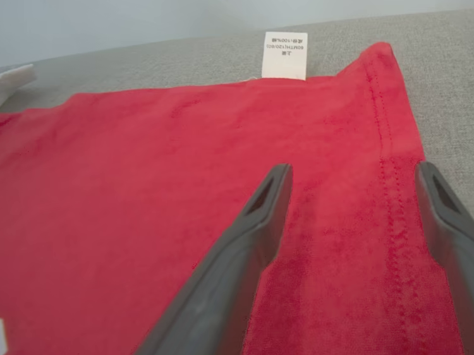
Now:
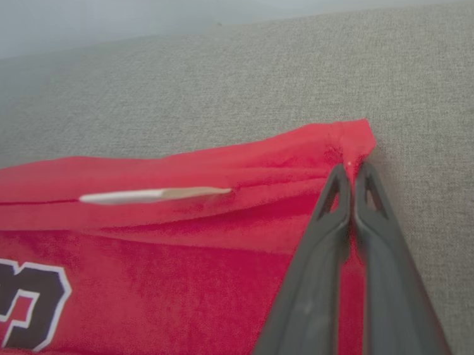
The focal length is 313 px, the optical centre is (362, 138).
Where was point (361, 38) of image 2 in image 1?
[385, 20]
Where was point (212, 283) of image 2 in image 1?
[274, 151]
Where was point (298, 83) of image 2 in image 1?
[336, 45]
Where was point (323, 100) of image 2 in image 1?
[358, 50]
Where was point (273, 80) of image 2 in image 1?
[314, 46]
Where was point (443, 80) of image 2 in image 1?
[455, 33]
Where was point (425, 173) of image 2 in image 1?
[450, 79]
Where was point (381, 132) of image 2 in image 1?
[410, 61]
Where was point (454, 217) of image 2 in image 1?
out of view
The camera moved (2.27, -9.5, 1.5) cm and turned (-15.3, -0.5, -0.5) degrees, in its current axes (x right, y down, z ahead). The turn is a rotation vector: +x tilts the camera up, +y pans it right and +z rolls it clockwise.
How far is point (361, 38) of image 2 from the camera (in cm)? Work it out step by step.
Same point in image 1: (385, 20)
Lens distortion: small
Without the rotation = (385, 20) rotated by (15.3, 0.5, 0.5) degrees = (393, -89)
Shift in y = -89 − 38 = -127 px
Pixels from centre = -89 − 138 = -227 px
Depth = (focal length × move down − pixels from centre × move ahead) ÷ shift = (313 × (-9.5) − (-227) × 1.5) ÷ (-127) = (-2973.5 − (-340.5)) ÷ (-127) = -2633 ÷ (-127) = 20.7 cm
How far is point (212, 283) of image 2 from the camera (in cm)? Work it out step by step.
Same point in image 1: (274, 151)
Lens distortion: small
Without the rotation = (274, 151) rotated by (15.3, 0.5, 0.5) degrees = (275, 65)
Shift in y = 65 − 283 = -218 px
Pixels from centre = 65 − 138 = -73 px
Depth = (focal length × move down − pixels from centre × move ahead) ÷ shift = (313 × (-9.5) − (-73) × 1.5) ÷ (-218) = (-2973.5 − (-109.5)) ÷ (-218) = -2864 ÷ (-218) = 13.1 cm
